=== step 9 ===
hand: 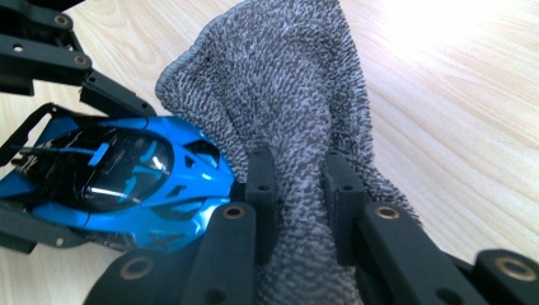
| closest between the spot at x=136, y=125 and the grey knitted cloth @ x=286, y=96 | The grey knitted cloth @ x=286, y=96. |
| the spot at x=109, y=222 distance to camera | 0.114 m. |
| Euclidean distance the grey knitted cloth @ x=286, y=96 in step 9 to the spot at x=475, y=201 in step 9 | 0.138 m. |
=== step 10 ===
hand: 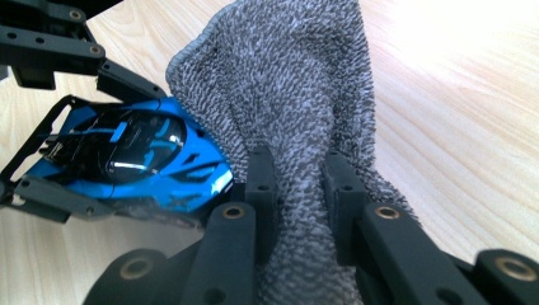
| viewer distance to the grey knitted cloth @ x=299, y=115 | 0.102 m. |
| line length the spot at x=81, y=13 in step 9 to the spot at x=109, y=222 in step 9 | 0.375 m. |
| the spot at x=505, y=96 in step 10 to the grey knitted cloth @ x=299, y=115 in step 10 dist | 0.191 m. |
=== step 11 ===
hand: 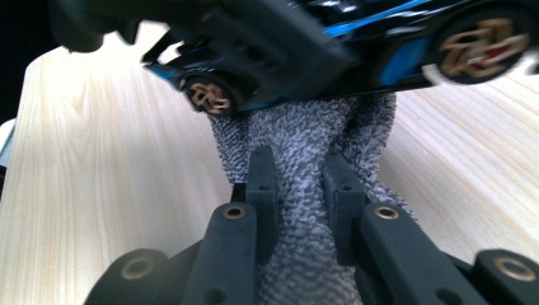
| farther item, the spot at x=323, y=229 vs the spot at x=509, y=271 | The spot at x=323, y=229. |
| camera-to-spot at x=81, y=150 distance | 0.241 m. |
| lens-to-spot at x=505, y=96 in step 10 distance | 0.201 m. |
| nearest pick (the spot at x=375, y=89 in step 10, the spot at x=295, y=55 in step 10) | The spot at x=295, y=55 in step 10. |
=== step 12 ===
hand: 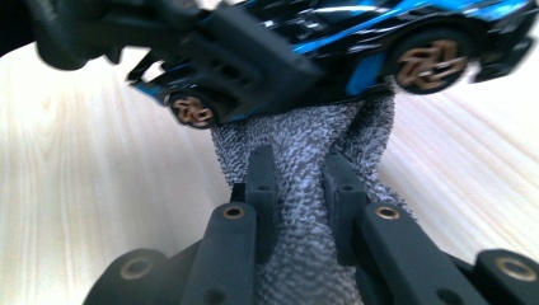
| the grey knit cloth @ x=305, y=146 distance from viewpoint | 0.092 m. |
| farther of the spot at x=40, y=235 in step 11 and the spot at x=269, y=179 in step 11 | The spot at x=40, y=235 in step 11. |
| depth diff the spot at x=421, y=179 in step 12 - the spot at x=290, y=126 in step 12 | 0.075 m. |
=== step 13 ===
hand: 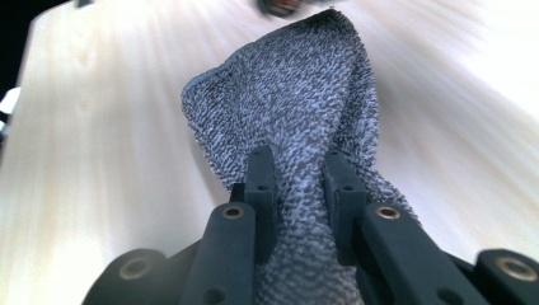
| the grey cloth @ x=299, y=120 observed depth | 0.103 m. |
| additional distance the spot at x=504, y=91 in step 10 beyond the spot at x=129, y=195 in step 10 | 0.080 m. |
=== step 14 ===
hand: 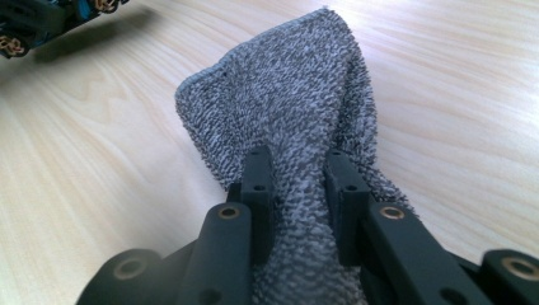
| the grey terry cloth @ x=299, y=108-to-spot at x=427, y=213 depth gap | 0.027 m. |
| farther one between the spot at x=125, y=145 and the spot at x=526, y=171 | The spot at x=125, y=145. |
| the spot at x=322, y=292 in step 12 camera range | 0.073 m. |
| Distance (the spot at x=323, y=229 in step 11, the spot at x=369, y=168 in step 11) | 0.034 m. |
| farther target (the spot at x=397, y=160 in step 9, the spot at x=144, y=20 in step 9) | The spot at x=144, y=20 in step 9. |
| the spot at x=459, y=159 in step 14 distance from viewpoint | 0.144 m. |
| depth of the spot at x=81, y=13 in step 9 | 0.363 m. |
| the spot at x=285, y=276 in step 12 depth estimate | 0.075 m. |
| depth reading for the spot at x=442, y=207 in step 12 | 0.161 m. |
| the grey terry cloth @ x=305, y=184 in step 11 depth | 0.089 m. |
